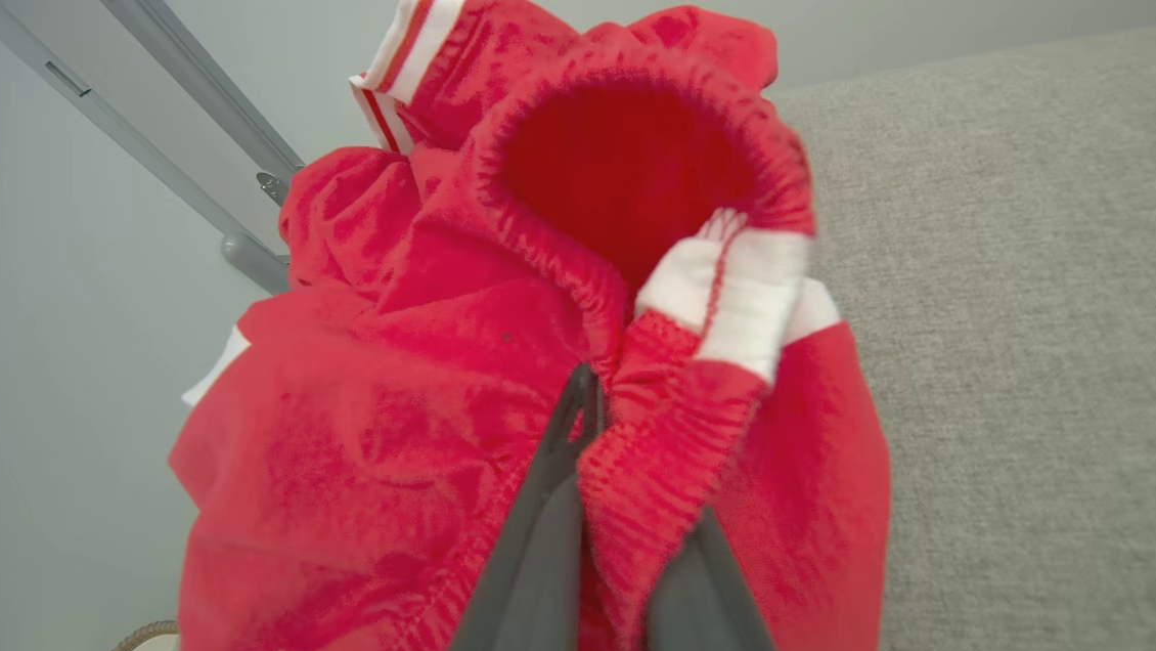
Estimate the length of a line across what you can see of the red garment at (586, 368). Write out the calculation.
True size ≈ 15.3 cm
Endpoints: (224, 368), (858, 368)
Apparent size = 858 - 224 = 634 px
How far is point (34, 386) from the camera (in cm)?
40.5
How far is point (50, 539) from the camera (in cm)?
40.6
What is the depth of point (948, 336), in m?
0.14
